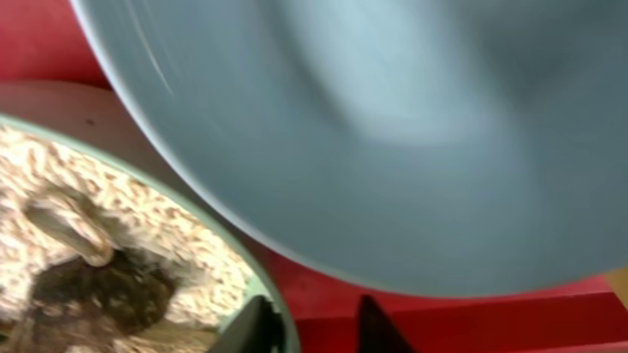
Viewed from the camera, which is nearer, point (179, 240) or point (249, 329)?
point (249, 329)

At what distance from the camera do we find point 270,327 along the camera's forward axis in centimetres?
8.9

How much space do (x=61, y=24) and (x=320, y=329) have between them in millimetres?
121

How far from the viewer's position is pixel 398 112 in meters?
0.10

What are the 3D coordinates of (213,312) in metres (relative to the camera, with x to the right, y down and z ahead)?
(-0.033, 0.045, 0.128)

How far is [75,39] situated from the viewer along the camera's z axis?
9.2 centimetres

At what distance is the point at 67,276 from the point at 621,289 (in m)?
0.15

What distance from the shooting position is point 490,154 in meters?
0.09

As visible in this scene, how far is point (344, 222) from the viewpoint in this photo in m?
0.08

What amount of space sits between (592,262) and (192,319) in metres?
0.11

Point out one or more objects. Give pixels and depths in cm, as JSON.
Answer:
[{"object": "light blue bowl", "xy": [413, 117], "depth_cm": 10.1}]

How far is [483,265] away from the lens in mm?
76

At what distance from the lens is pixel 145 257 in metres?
0.12

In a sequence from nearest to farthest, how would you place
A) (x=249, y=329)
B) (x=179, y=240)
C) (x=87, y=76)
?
(x=249, y=329)
(x=87, y=76)
(x=179, y=240)

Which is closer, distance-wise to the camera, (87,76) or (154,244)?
(87,76)

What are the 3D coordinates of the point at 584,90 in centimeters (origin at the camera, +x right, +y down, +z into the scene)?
(6.1, -1.9, 8.7)

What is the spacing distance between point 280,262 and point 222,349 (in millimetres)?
63

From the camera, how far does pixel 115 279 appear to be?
0.378 ft
